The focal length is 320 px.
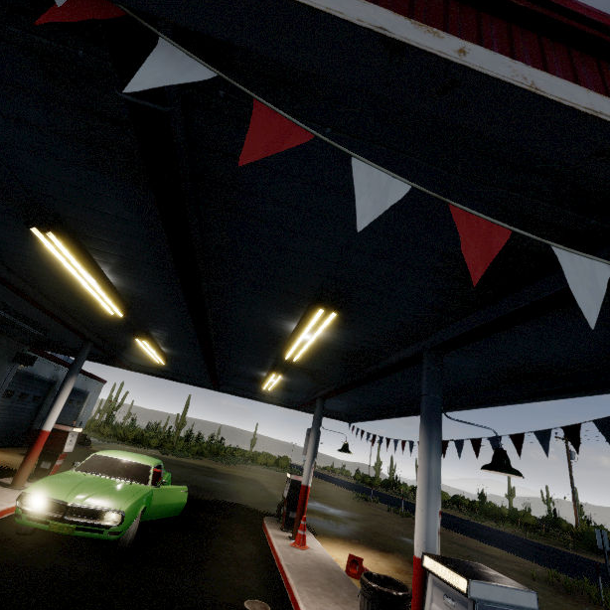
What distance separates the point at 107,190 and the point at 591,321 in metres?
3.79

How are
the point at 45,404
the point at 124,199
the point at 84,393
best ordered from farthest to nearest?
the point at 84,393 → the point at 45,404 → the point at 124,199

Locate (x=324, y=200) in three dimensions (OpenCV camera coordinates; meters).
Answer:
(0.16, -0.88, 2.67)

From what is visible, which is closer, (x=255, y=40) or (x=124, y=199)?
(x=255, y=40)

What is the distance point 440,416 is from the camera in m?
4.24

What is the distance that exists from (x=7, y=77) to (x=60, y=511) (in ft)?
21.4

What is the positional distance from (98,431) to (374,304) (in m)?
47.3

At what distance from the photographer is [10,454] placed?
12.8 m

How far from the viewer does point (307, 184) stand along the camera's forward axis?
2552 millimetres

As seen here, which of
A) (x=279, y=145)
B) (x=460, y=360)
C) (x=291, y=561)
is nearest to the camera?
(x=279, y=145)

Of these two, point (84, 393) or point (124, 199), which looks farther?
point (84, 393)

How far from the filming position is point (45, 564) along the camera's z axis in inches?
194

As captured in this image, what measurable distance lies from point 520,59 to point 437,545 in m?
4.49

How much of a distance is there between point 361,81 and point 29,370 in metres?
18.3

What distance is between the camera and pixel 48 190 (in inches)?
130

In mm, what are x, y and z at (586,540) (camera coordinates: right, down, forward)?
(19227, 16117, 21800)

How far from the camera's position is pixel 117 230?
148 inches

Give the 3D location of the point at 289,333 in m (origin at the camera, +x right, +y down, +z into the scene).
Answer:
(-0.28, 0.52, 5.83)

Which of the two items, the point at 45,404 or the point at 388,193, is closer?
the point at 388,193

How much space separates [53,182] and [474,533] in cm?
2448

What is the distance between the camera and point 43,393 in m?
15.8

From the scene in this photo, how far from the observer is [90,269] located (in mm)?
4704

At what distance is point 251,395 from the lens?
13.4 meters
